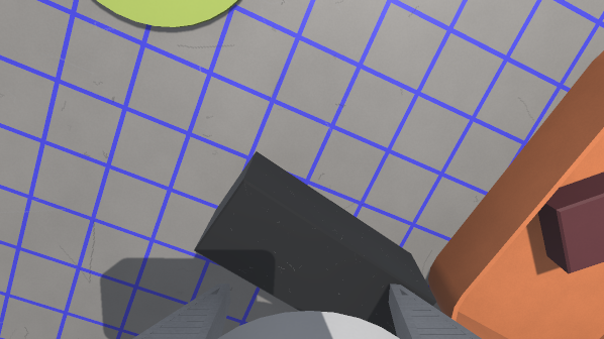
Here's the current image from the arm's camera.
the block @ (593,221) relative to the jaws, all three axes please
=> About 13.3 centimetres right, 2.1 centimetres up and 2.5 centimetres forward.
What side-to-side motion aligns the claw with the tray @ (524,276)?
=> For the tray: 11.8 centimetres right.
please estimate depth for the block @ (307,247)
=> Maybe 15.8 centimetres.
